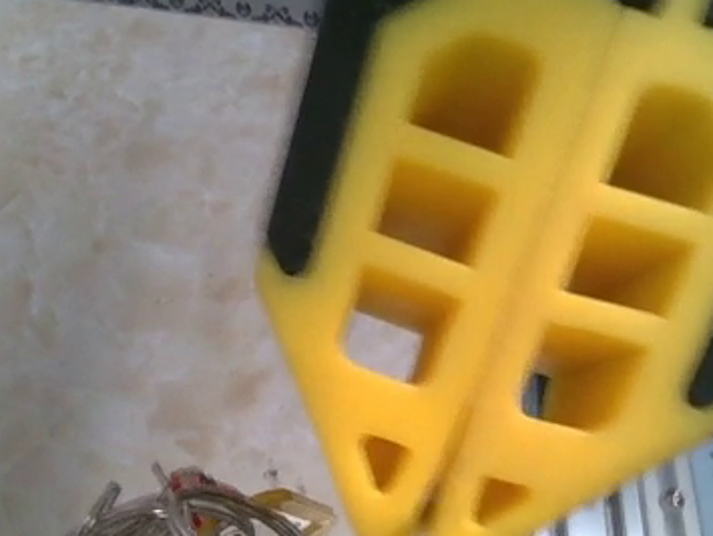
The spot at [591, 49] lies at roughly 0.07 meters from the camera.
The spot at [221, 41] lies at roughly 0.62 meters from the camera.
The spot at [352, 380] lies at roughly 0.08 meters from the camera.
The spot at [535, 135] lies at roughly 0.08 meters from the camera.
The spot at [362, 123] lies at roughly 0.08 meters from the camera.
